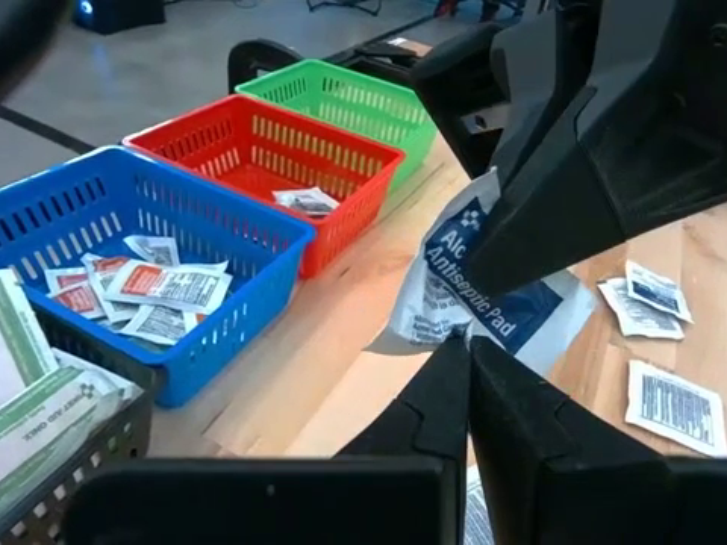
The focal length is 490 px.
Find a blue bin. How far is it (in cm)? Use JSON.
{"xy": [112, 196], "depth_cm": 30.5}
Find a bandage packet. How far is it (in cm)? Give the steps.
Location: (644, 323)
Edges: (596, 286), (665, 338)
Apparent size = sqrt((665 - 596)^2 + (338 - 286)^2) = 86 px
Real size: about 5.7 cm
Distance = focal length * real size / apparent size = 490 * 5.7 / 86 = 32.5 cm
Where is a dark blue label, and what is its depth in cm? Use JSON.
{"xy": [514, 312], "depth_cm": 11.6}
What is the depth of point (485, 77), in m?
0.172
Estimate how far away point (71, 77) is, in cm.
232.1
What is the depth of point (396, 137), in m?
0.463
